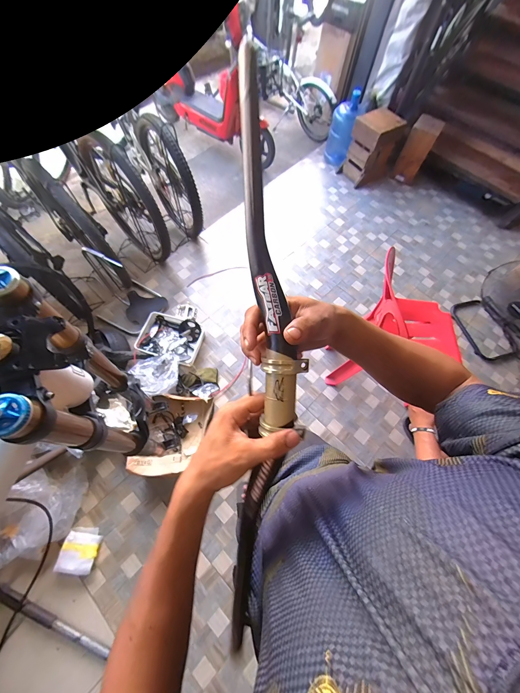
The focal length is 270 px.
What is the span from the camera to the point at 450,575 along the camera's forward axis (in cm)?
16.3

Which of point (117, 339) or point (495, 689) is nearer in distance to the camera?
point (495, 689)

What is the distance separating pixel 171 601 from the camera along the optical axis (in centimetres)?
26.4

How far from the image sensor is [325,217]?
212.7 cm

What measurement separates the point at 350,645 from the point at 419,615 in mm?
51

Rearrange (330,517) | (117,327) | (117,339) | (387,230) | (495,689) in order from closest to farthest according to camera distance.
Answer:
(495,689) → (330,517) → (117,339) → (117,327) → (387,230)

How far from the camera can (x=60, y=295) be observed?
128.9 centimetres

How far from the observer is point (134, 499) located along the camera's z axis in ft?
4.089

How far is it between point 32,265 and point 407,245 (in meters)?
2.319

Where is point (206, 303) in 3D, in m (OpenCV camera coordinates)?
(-0.342, -0.273, 1.735)

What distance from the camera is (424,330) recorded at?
1.232m

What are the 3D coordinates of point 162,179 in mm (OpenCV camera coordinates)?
(-619, -1065, 1723)

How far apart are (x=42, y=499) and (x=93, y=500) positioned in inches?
7.51

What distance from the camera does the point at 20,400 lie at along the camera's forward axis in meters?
0.255

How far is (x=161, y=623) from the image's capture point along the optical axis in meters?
0.253

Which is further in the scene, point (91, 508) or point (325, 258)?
point (325, 258)

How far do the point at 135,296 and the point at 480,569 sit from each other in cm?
176.8

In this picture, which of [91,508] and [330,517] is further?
[91,508]

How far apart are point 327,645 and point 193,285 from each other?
1.777 meters

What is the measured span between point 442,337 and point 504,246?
163.7 centimetres

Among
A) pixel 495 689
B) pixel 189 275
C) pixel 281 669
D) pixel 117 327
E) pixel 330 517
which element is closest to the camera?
pixel 495 689

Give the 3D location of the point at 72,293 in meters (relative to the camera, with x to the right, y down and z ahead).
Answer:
(-0.926, -0.263, 1.336)

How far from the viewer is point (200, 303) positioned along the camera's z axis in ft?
5.683
